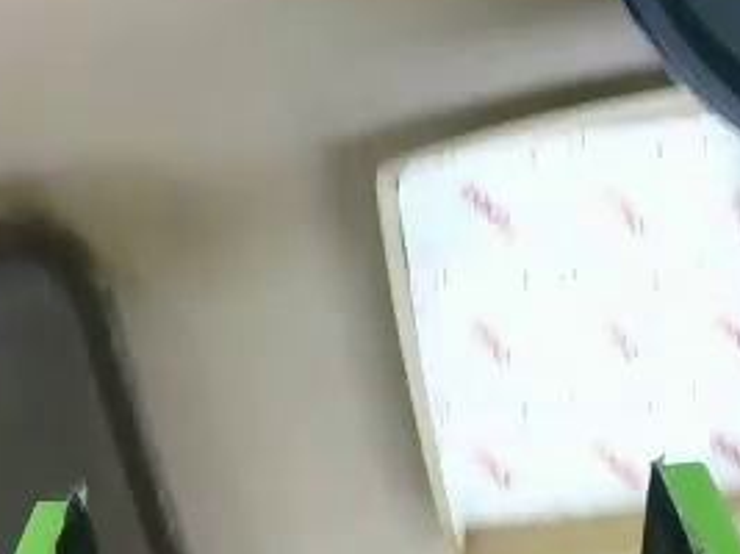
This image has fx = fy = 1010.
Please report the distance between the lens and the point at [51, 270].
About 11.8 inches.

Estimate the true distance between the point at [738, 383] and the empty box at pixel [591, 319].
About 2.5 inches.

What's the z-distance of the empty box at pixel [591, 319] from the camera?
About 12.8 inches.

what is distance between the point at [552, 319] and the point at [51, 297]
About 6.3 inches.

